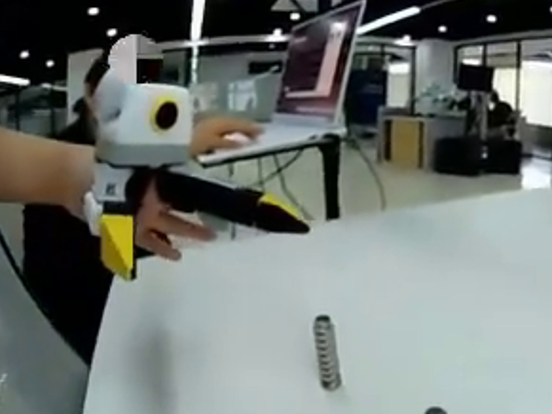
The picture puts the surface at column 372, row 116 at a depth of 5.71 m.
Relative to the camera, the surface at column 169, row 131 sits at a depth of 0.32 m.
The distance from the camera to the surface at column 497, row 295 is 0.37 m.
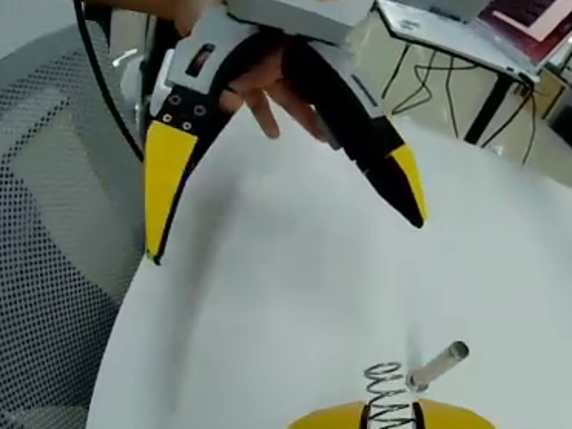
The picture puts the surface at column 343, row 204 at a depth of 0.31 m.
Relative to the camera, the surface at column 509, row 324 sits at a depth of 0.23 m.
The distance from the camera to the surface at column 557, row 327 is 0.23 m.
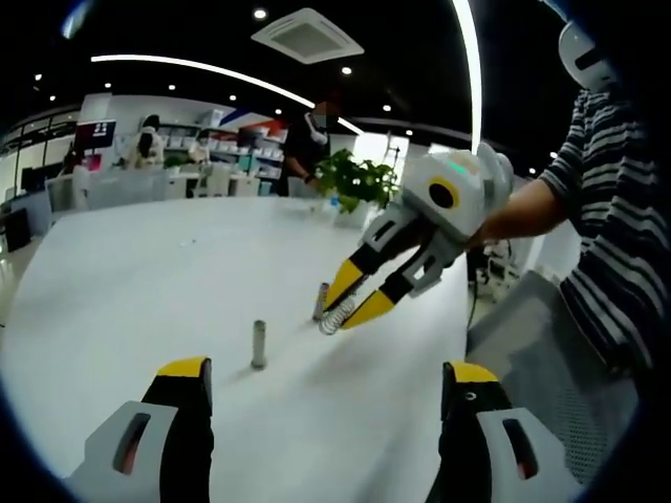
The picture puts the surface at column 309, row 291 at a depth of 0.38 m.
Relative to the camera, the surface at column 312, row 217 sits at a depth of 0.98 m.
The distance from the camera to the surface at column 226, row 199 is 1.05 m.
